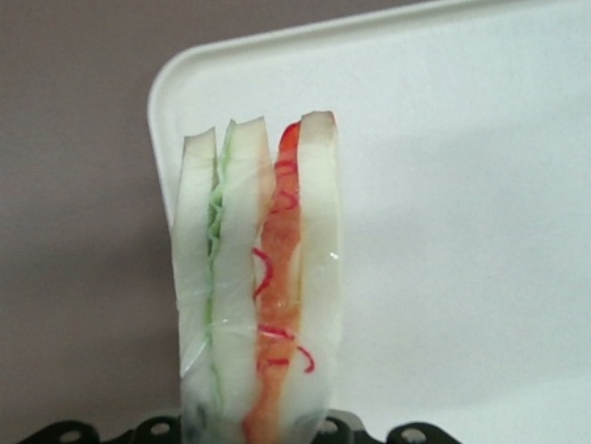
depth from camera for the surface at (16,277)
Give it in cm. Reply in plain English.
I'd estimate 29.4 cm.
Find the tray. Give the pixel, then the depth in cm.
(503,229), 27.0 cm
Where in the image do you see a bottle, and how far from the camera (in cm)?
This image doesn't seem to have a bottle in it.
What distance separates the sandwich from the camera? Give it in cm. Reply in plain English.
Estimated at 10.9 cm.
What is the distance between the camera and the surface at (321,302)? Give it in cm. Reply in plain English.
Maybe 11.0 cm.
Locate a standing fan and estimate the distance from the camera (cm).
This photo doesn't show any standing fan.
